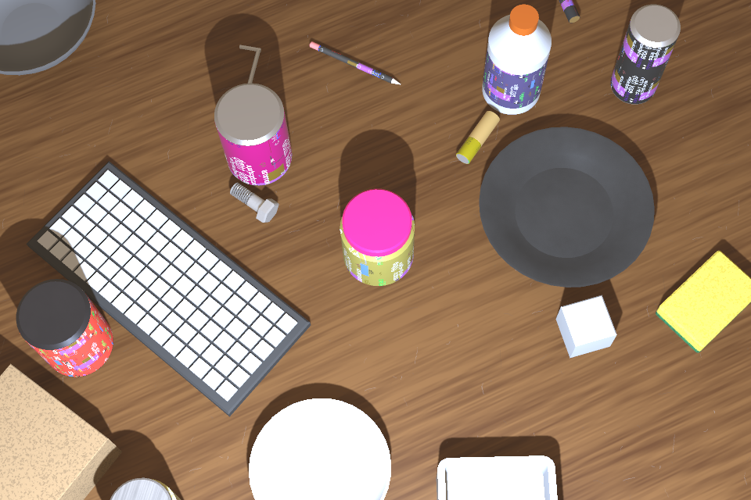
<question>At what distance from the camera does the point at (512, 197) appear? No need to be exact. Tell me briefly.</question>
<answer>The distance between the lens and the point at (512, 197) is 1.3 m.</answer>
<question>How far does the sponge @ (706, 301) lie from the point of view of this shot? No need to be exact. Tell me briefly.</question>
<answer>Seen from the camera, the sponge @ (706, 301) lies at a depth of 1.3 m.</answer>
<question>What is the Euclidean distance between the sponge @ (706, 301) and the point at (515, 341)? No need to be exact. Tell me briefly.</question>
<answer>The estimated distance from the point at (515, 341) to the sponge @ (706, 301) is 0.2 m.</answer>
